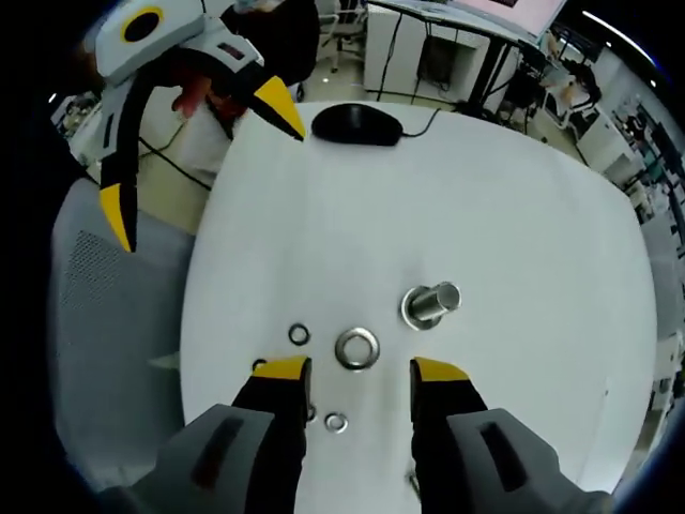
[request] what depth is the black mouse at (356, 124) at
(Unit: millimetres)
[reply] 232 millimetres.
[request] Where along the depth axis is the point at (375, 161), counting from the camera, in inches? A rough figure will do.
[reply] 9 inches.
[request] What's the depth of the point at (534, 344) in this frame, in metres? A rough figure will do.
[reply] 0.17 metres.
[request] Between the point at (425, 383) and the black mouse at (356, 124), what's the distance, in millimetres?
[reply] 261 millimetres.
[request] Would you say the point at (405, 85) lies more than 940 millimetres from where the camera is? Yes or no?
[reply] Yes.
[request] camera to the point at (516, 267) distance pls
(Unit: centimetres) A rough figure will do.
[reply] 20 centimetres.
